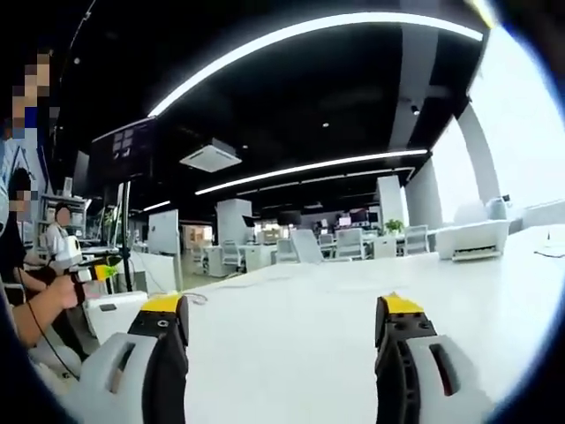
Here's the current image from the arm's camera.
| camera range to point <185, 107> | 2102 mm |
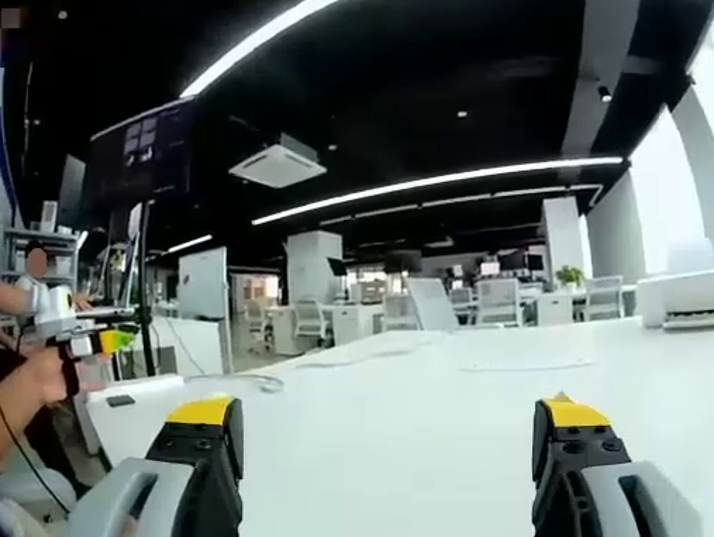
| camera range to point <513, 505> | 145 mm |
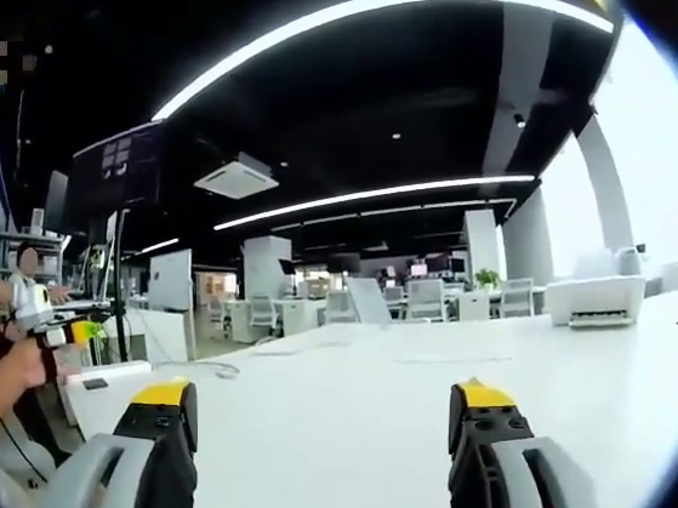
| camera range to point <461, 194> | 4609 mm |
